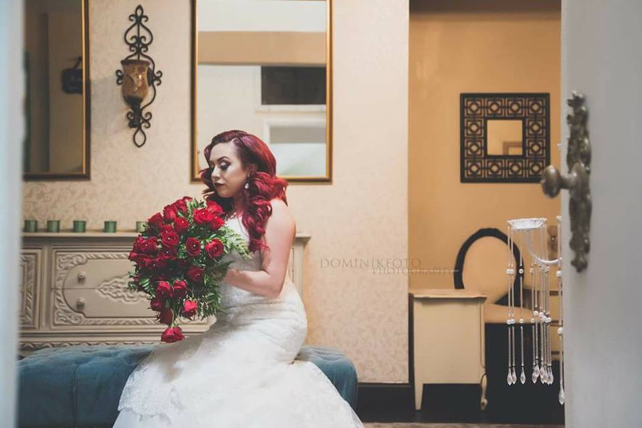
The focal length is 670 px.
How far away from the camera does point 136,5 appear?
4.23 m

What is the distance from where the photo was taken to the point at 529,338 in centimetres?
477

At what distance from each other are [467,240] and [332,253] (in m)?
1.48

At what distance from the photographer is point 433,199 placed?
546 centimetres

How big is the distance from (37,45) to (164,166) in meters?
1.08

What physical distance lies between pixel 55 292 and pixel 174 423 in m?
2.15

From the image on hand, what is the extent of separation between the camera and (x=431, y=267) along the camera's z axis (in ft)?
17.9

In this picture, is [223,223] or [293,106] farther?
[293,106]

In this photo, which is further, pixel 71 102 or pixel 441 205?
pixel 441 205

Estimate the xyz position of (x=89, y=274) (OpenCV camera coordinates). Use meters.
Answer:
(-1.33, 0.35, 3.87)

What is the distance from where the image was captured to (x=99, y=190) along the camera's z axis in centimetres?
423

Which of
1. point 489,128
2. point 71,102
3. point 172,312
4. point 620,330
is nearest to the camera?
point 620,330

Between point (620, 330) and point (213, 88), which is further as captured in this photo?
point (213, 88)

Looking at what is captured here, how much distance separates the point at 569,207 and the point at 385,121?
3.34m

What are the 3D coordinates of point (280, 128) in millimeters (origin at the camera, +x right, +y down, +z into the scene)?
(-257, -542, 4285)

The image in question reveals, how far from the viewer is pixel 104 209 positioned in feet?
13.9

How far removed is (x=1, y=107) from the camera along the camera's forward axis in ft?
2.04

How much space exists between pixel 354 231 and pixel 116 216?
150 centimetres

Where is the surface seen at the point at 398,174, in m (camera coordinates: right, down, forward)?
(0.49, -0.25, 4.29)

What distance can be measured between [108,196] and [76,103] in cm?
61

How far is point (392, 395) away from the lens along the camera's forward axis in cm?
424

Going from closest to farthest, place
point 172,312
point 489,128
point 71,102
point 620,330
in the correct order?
point 620,330 < point 172,312 < point 71,102 < point 489,128

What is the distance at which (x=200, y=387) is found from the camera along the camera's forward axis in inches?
83.7
